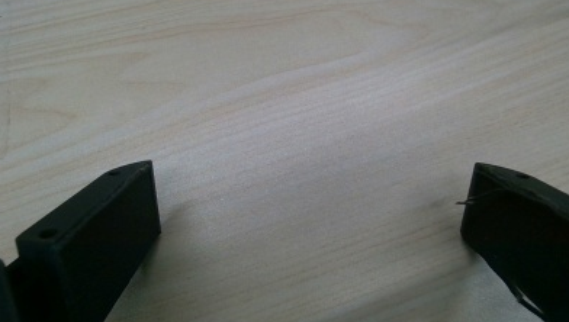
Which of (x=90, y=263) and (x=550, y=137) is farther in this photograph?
(x=550, y=137)

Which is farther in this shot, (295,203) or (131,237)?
(295,203)

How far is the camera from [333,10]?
0.470ft

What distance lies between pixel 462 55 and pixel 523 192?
8.7 centimetres

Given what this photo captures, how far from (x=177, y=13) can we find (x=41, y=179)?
8.9 cm

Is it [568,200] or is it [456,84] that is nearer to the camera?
[568,200]

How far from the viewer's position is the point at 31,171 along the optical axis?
110 millimetres

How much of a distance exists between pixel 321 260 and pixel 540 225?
56 millimetres

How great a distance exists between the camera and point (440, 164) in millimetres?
112

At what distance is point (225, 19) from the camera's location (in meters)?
0.141

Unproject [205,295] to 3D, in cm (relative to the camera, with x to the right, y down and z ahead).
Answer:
(-2.4, 4.0, 9.4)

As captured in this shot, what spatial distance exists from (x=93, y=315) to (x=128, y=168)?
3.4cm

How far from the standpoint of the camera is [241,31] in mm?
138

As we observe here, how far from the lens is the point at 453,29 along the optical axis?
0.138 m

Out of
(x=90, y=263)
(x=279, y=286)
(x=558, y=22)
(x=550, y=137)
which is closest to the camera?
(x=90, y=263)

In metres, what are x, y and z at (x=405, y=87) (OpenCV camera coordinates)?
(0.048, -0.029, 0.125)

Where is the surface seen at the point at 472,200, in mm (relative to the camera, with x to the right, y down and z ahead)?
(48, 10, 80)

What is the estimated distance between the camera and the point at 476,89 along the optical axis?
12.5cm

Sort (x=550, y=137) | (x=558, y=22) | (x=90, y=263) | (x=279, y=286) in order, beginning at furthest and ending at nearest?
1. (x=558, y=22)
2. (x=550, y=137)
3. (x=279, y=286)
4. (x=90, y=263)

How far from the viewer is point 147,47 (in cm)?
13.4

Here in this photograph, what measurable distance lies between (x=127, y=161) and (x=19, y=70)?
6.8cm

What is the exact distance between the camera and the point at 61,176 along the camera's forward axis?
4.30 inches

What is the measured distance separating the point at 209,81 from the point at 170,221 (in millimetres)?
57
